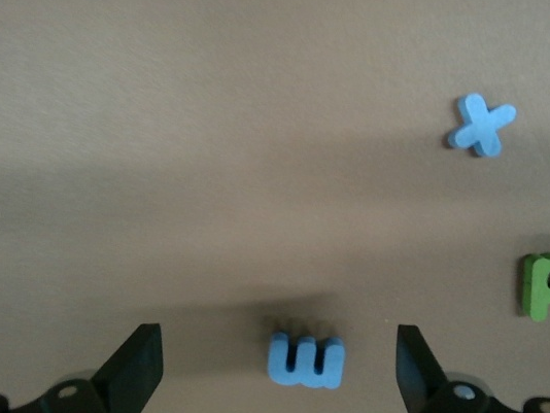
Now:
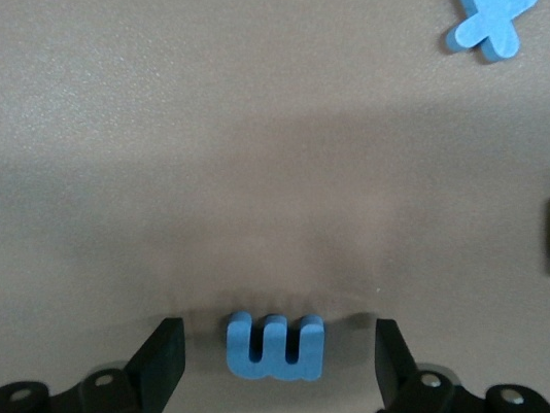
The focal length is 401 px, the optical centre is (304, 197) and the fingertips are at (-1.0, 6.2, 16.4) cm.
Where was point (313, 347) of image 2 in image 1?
[335, 363]
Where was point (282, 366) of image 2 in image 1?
[311, 376]
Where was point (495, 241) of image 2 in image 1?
[478, 287]
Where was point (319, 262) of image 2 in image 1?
[343, 297]
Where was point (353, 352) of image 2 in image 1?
[364, 369]
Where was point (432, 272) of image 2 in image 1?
[428, 308]
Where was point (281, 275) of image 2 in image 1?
[313, 305]
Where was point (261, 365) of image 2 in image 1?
[294, 374]
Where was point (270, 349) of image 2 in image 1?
[302, 362]
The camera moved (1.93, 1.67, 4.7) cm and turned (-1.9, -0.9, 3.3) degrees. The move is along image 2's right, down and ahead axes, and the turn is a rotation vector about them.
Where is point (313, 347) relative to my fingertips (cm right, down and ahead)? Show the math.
Same point in image 1: (335, 363)
Lens distortion: small
Corrected for the turn = (335, 363) rotated by (1.9, 0.9, -3.3) degrees = (350, 346)
Shift in x = 350 − 313 = 37 px
Pixels from centre = 350 − 304 = 46 px
Depth = (focal length × move right − pixels from centre × move ahead) ÷ shift = (401 × 1.93 − 46 × 4.7) ÷ 37 = (773.93 − 216.2) ÷ 37 = 557.73 ÷ 37 = 15.1 cm
Right of the camera = (x − centre x) × depth ÷ focal length = (313 − 304) × 15.1 ÷ 401 = 0.3 cm
Down from the camera = (y − centre y) × depth ÷ focal length = (347 − 197) × 15.1 ÷ 401 = 5.6 cm
Offset = (right, down, depth) − fingertips = (0.3, 5.6, 15.1) − (-1.0, 6.2, 16.4) = (1.3, -0.6, -1.3) cm
Is that point where the fingertips would close? yes
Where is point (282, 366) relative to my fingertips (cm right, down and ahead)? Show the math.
Same point in image 1: (311, 376)
Lens distortion: small
Corrected for the turn = (311, 376) rotated by (1.9, 0.9, -3.3) degrees = (327, 360)
Shift in x = 327 − 282 = 45 px
Pixels from centre = 327 − 304 = 23 px
Depth = (focal length × move right − pixels from centre × move ahead) ÷ shift = (401 × 1.93 − 23 × 4.7) ÷ 45 = (773.93 − 108.1) ÷ 45 = 665.83 ÷ 45 = 14.8 cm
Right of the camera = (x − centre x) × depth ÷ focal length = (282 − 304) × 14.8 ÷ 401 = -0.8 cm
Down from the camera = (y − centre y) × depth ÷ focal length = (366 − 197) × 14.8 ÷ 401 = 6.2 cm
Offset = (right, down, depth) − fingertips = (-0.8, 6.2, 14.8) − (-1.0, 6.2, 16.4) = (0.2, 0.0, -1.6) cm
Is that point where the fingertips would close? yes
